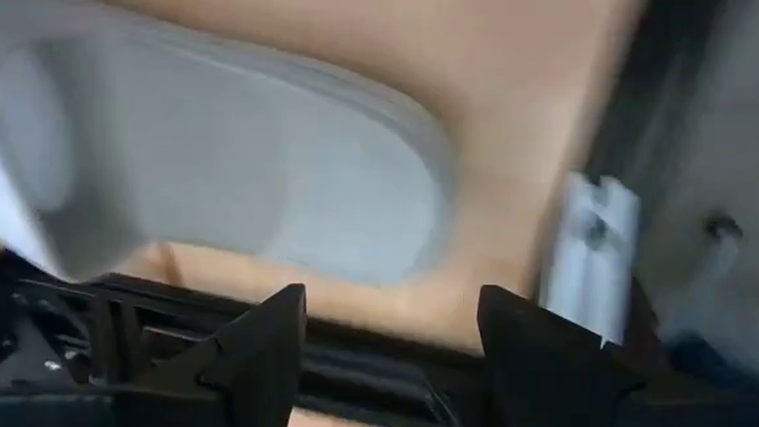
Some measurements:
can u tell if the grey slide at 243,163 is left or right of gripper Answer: left
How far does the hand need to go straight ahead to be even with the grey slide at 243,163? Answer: approximately 6.8 centimeters
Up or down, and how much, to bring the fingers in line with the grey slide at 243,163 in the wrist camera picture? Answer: up 2.5 centimeters
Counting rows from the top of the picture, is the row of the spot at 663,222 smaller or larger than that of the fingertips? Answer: smaller
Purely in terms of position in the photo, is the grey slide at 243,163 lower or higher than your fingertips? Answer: higher
